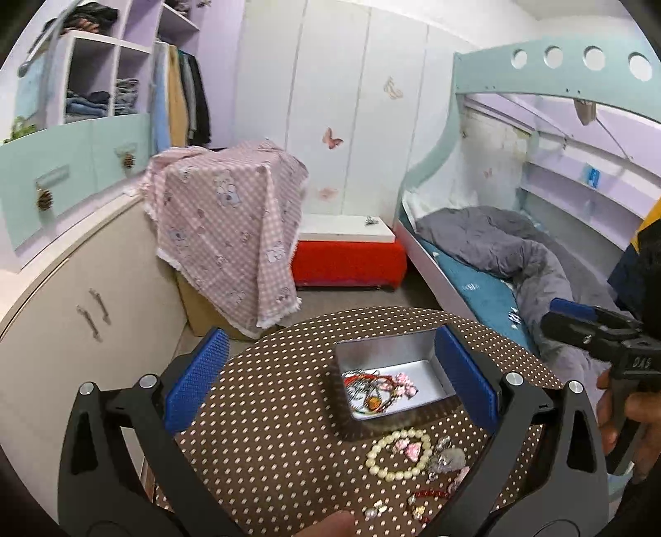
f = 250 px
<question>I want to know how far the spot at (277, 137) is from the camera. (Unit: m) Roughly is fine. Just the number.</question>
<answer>1.4</answer>
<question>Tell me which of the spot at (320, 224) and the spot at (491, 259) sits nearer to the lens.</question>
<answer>spot at (491, 259)</answer>
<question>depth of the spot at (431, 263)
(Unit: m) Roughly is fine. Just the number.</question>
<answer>1.2</answer>
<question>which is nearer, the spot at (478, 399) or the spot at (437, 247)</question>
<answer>spot at (478, 399)</answer>
